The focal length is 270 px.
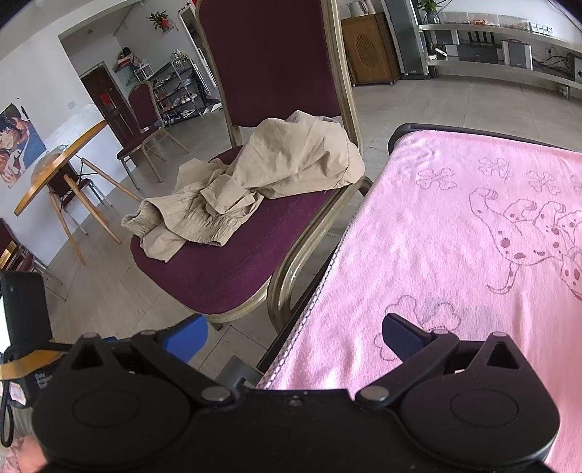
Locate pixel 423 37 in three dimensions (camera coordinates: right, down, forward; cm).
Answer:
(93.4, -159.8, 136.9)

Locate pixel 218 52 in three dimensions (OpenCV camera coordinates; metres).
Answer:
(-0.188, -0.482, 0.502)

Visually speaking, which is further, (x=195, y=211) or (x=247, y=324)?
(x=247, y=324)

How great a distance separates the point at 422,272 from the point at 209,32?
2.247 feet

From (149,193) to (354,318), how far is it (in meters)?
2.156

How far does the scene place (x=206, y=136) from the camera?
237.7 cm

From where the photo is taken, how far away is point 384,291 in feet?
0.973

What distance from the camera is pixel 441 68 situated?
156.2cm

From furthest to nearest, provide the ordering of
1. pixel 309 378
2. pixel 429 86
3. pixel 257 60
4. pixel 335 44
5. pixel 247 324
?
pixel 429 86 → pixel 247 324 → pixel 257 60 → pixel 335 44 → pixel 309 378

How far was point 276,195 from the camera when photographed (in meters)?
0.417

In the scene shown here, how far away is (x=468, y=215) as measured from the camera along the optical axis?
316mm

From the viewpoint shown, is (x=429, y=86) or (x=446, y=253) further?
(x=429, y=86)

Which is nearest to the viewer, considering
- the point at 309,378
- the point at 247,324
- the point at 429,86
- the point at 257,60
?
the point at 309,378

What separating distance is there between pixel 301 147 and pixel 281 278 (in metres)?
0.191

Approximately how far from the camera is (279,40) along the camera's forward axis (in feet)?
1.344

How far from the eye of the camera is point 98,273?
143.3cm

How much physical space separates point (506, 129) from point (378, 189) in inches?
48.47

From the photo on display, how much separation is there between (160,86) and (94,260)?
329.1 cm

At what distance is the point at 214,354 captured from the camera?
76.1 cm

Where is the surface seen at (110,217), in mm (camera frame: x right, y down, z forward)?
(-1688, -328, 2031)

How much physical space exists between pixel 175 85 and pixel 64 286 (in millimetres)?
3224

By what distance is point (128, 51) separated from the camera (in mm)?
3036
